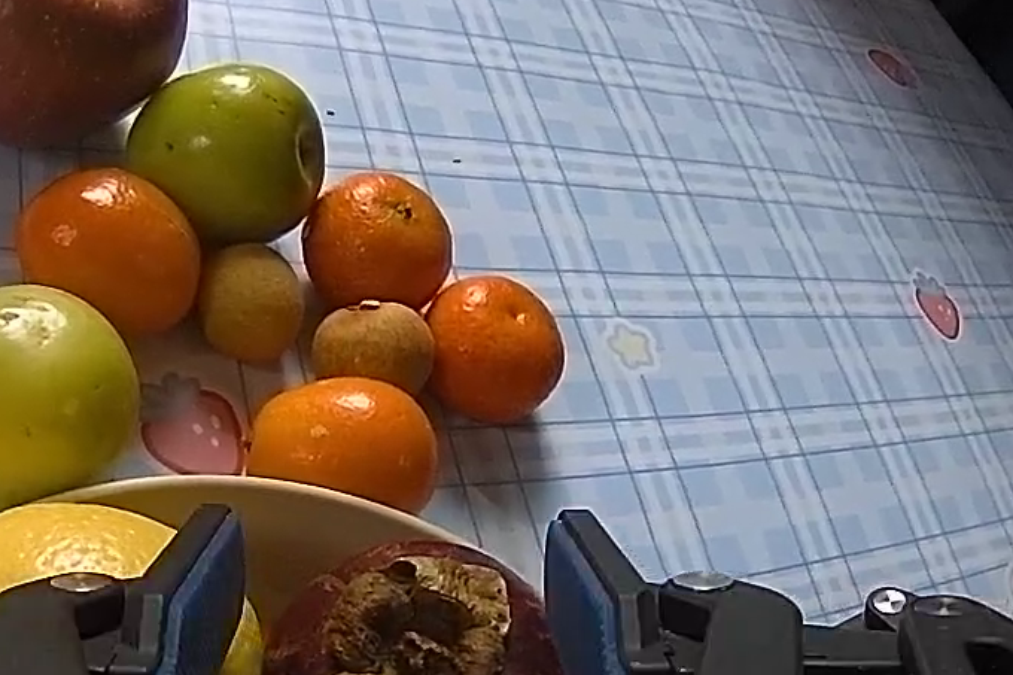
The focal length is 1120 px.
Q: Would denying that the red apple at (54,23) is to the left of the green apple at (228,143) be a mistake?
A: Yes.
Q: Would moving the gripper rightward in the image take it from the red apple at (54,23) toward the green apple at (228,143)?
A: Yes.
